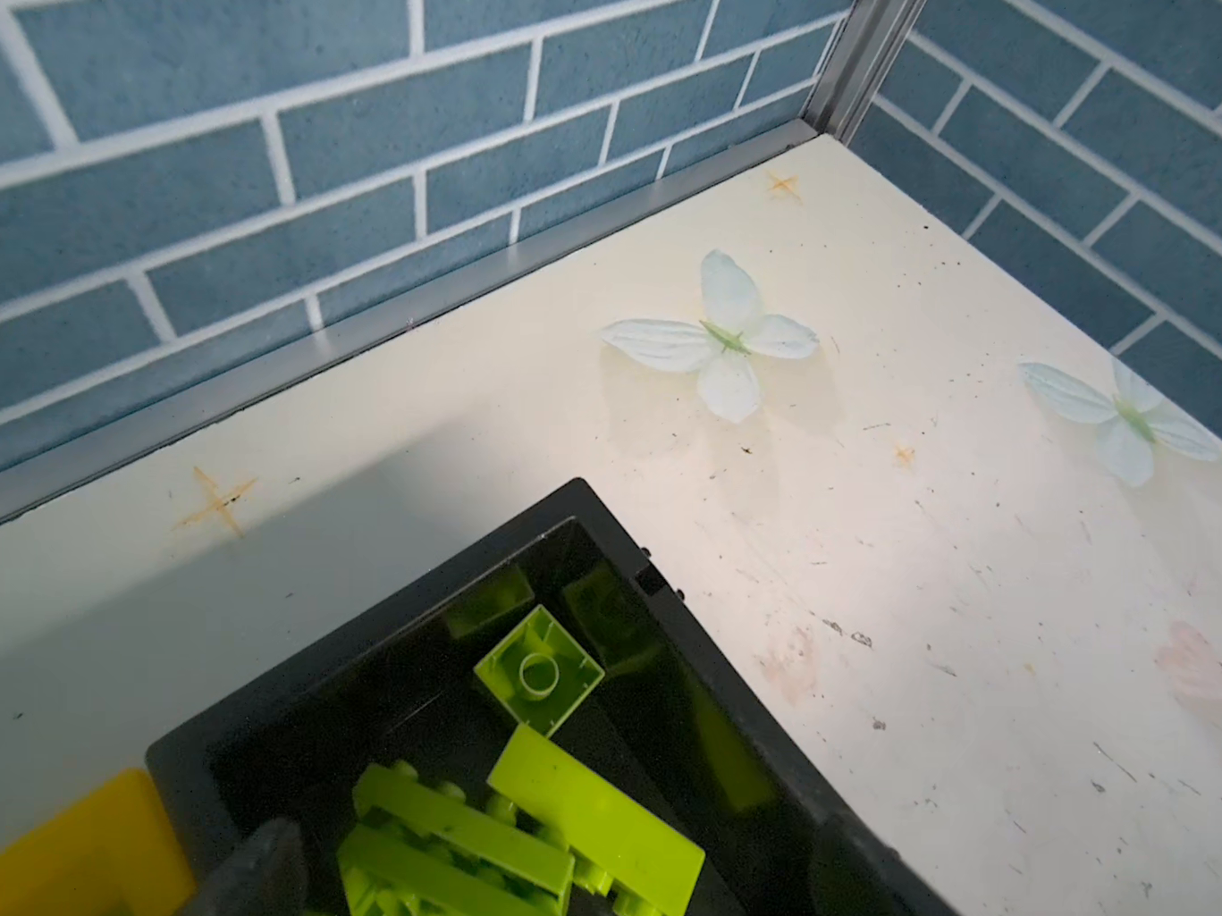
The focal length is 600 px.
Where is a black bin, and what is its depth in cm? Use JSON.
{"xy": [258, 757], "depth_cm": 13.9}
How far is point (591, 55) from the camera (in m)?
0.294
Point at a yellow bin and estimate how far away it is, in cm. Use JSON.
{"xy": [91, 880], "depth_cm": 12.2}
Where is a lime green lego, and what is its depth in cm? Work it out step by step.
Position in the image: (538, 672)
Endpoints: (505, 637), (574, 709)
Size in pixels = √((574 − 505)² + (709 − 637)²) = 100 px
True size ≈ 3.2 cm
Distance from the camera = focal length × true size / size in pixels = 600 × 3.2 / 100 = 19.2 cm
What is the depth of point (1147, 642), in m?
0.275
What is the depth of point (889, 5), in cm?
39.7
